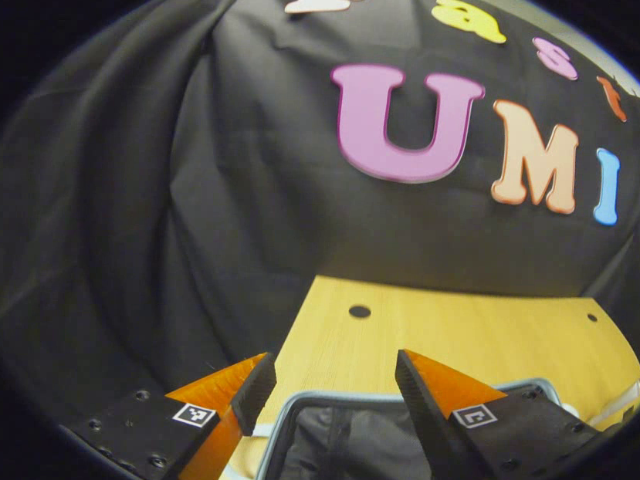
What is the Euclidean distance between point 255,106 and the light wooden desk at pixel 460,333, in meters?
0.743

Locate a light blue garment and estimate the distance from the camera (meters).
not in this picture

